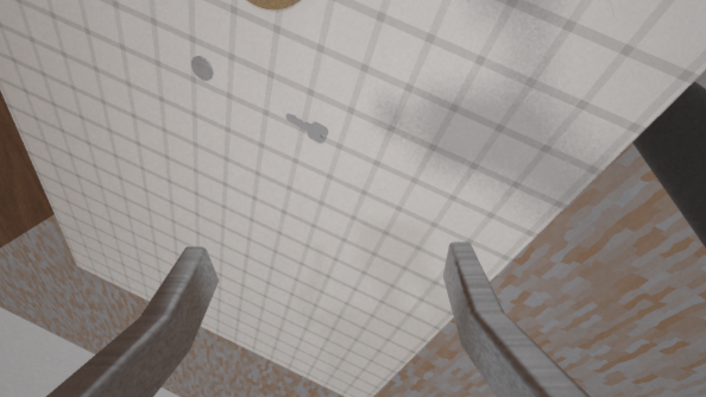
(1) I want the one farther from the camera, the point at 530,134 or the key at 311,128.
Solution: the key at 311,128
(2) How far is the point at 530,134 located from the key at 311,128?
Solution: 193 mm
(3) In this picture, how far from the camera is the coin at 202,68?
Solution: 330 mm
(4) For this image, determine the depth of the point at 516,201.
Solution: 309 mm
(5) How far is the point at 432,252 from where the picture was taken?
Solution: 379 mm
